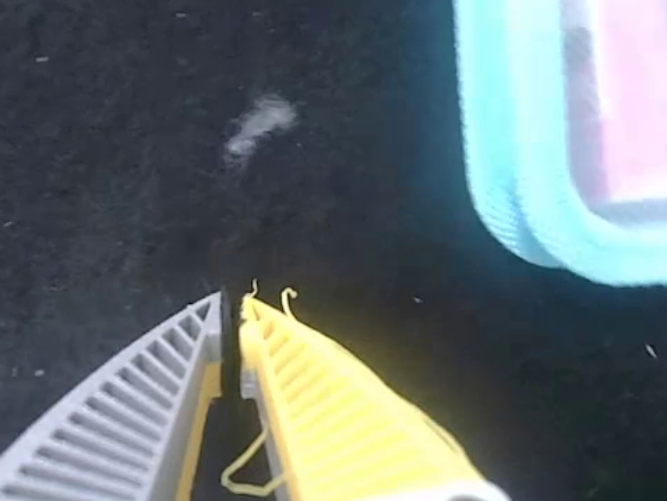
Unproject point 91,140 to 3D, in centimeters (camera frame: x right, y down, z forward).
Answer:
(-5.5, -2.5, 14.0)

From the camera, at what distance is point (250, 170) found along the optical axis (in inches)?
5.63

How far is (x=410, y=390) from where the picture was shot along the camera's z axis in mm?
146

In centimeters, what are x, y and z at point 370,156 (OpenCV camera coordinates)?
(0.8, -2.1, 14.5)

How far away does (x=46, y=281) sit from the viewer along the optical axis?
13.9 centimetres

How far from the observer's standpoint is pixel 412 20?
0.481 feet

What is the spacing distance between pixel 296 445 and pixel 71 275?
73 millimetres

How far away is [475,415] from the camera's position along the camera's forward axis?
0.484ft

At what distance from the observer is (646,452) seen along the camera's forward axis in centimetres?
15.1

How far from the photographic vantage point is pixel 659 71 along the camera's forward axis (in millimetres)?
150

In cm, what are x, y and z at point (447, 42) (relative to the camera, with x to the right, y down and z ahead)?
(2.6, -4.8, 14.8)

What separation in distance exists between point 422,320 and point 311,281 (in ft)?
0.087

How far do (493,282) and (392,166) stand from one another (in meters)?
0.035

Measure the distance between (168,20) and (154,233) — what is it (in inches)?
1.90

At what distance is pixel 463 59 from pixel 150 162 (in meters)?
0.076

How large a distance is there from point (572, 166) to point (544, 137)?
1.7cm

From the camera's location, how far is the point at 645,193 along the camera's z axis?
0.487ft

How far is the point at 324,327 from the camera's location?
14.5 cm
